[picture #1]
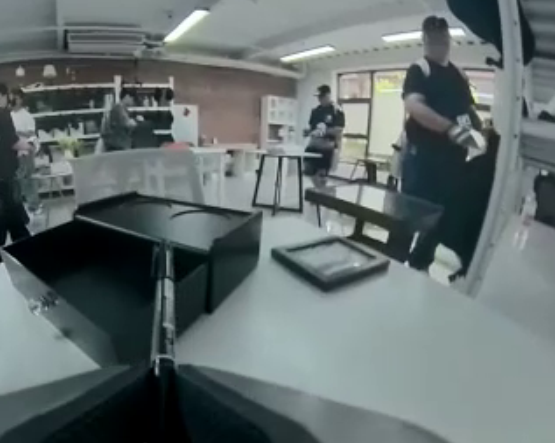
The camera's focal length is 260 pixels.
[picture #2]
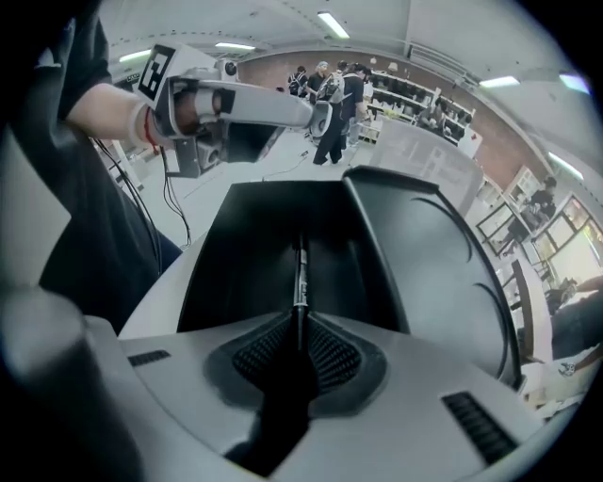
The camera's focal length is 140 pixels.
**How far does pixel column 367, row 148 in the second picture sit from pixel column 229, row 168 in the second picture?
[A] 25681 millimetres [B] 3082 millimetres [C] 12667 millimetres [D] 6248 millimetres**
B

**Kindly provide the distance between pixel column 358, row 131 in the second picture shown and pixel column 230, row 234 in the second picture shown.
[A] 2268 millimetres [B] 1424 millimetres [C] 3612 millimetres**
C

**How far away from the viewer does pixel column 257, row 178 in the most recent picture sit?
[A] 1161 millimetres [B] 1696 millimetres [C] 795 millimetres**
B

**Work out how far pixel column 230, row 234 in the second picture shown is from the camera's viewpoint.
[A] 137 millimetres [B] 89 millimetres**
A

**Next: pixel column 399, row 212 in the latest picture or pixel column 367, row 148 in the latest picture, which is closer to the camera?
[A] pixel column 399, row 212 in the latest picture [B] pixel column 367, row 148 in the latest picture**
A

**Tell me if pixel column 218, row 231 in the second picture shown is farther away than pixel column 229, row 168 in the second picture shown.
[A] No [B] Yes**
A

